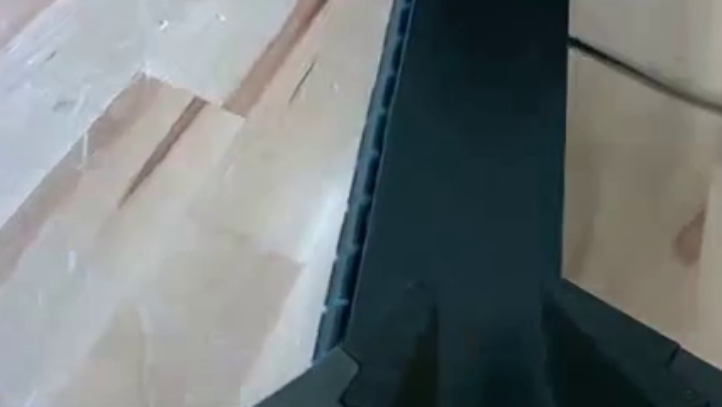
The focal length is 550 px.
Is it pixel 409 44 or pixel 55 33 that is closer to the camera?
pixel 409 44

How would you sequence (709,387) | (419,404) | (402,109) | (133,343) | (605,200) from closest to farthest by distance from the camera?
(709,387) → (419,404) → (402,109) → (133,343) → (605,200)

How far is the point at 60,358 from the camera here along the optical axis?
0.167 m

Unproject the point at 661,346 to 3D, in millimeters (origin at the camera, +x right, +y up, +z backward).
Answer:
(41, -19, -69)

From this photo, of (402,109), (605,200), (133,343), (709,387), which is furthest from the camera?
(605,200)

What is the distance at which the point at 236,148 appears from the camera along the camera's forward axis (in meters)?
0.202

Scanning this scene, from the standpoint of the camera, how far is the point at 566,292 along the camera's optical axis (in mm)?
93

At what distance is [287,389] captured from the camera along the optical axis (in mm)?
65

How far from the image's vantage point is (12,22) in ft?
0.712

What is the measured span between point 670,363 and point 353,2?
0.679 feet

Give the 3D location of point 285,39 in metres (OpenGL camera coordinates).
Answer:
(-0.029, 0.065, -0.225)

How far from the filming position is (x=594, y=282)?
189 millimetres

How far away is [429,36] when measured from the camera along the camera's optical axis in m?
0.159

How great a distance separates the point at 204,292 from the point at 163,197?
0.119 feet

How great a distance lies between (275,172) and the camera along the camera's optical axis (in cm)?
19.9

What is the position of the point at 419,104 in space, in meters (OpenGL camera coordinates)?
(0.016, 0.027, -0.149)

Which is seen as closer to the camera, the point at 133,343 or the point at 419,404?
the point at 419,404

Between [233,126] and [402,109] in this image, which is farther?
[233,126]

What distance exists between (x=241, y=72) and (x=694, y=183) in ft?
0.614

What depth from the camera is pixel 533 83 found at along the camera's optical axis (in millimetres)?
154

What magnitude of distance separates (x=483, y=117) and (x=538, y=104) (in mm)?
17

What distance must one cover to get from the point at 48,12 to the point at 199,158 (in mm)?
85

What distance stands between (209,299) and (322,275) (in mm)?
35
